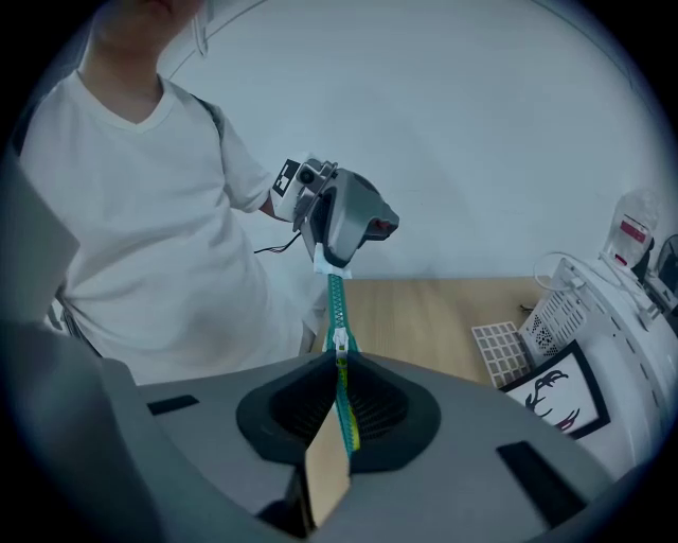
[INFO] the surface at (334, 156) depth (from camera): 0.526 m.
[INFO] range the surface at (413, 269) to the surface at (263, 155): 0.838 m.
[INFO] dist the surface at (334, 156) to the surface at (465, 142): 0.491 m.
[INFO] closer to camera (the surface at (341, 211) vs the surface at (413, 269)): The surface at (341, 211).
[INFO] depth at the surface at (263, 155): 0.563 m.
[INFO] viewer distance to the surface at (304, 206): 0.192 m.
